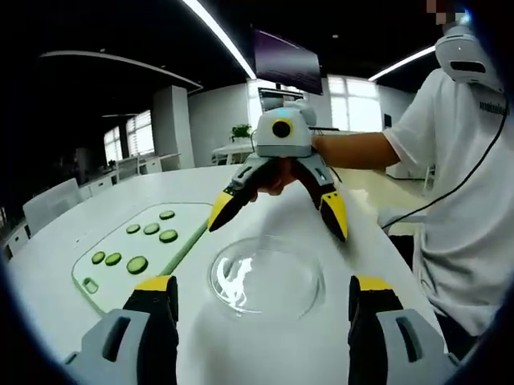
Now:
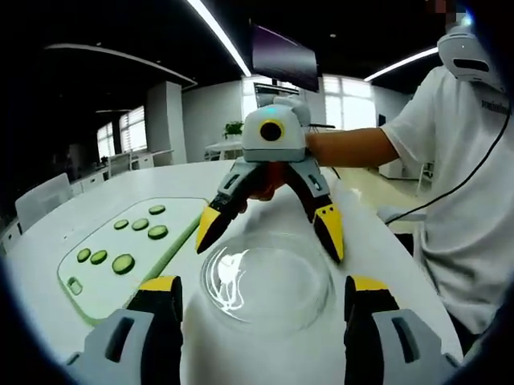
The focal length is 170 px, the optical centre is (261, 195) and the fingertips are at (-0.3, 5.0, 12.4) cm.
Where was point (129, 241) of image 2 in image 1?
[142, 244]
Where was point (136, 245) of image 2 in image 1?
[148, 248]
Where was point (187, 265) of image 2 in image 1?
[195, 266]
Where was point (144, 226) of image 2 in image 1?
[156, 230]
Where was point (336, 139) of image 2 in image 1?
[339, 141]
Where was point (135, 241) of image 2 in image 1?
[147, 244]
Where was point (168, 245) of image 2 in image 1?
[178, 248]
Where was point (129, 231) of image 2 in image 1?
[141, 235]
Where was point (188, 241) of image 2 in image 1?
[196, 245]
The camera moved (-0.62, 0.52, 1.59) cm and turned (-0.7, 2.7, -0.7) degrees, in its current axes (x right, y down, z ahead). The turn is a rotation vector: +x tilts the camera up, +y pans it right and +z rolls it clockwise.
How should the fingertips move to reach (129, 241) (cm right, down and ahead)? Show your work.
Match in image 1: (142, 244)
Lens distortion: too large to triangulate
Estimated depth: about 17.6 cm
Right of the camera: about -18.3 cm
Down from the camera: about 6.3 cm
Offset = (right, down, depth) - fingertips = (-18.3, 6.3, 17.6) - (-0.3, 5.0, 12.4) = (-18.0, 1.3, 5.2) cm
Between the fingers? no
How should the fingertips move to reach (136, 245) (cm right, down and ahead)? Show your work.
Match in image 1: (148, 248)
Lens distortion: too large to triangulate
Estimated depth: about 16.8 cm
Right of the camera: about -16.2 cm
Down from the camera: about 6.5 cm
Offset = (right, down, depth) - fingertips = (-16.2, 6.5, 16.8) - (-0.3, 5.0, 12.4) = (-15.9, 1.5, 4.4) cm
Between the fingers? no
